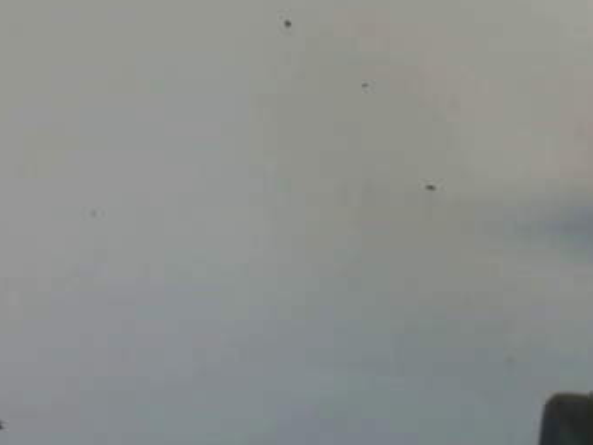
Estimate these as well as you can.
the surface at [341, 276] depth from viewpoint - 29.7 centimeters
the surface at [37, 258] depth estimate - 30.4 centimeters
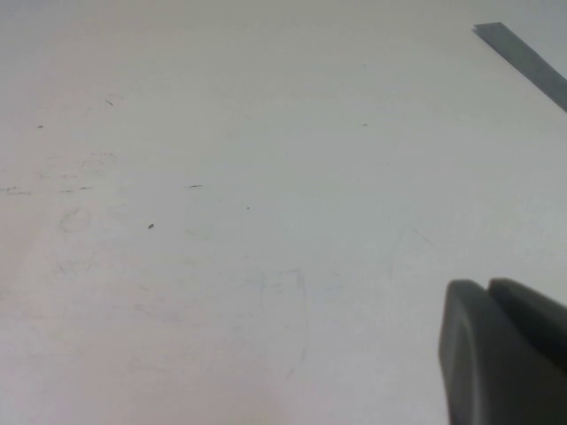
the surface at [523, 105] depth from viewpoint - 43.5 centimeters
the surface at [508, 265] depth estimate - 31.0 centimeters
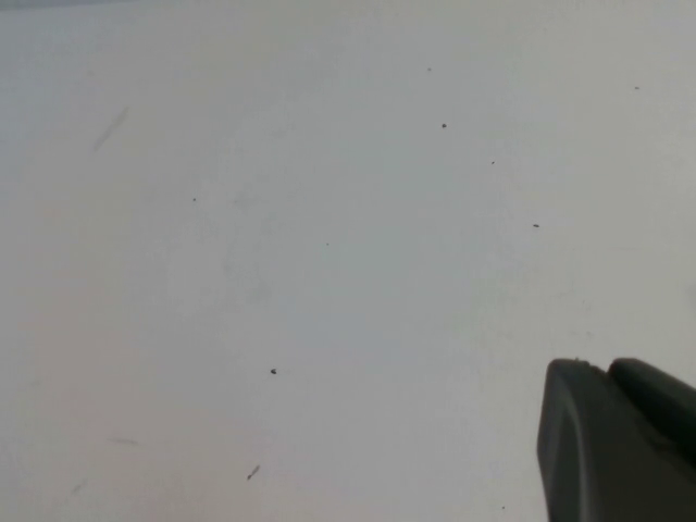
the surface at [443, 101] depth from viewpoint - 39.2 centimeters
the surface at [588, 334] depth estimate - 26.1 centimeters
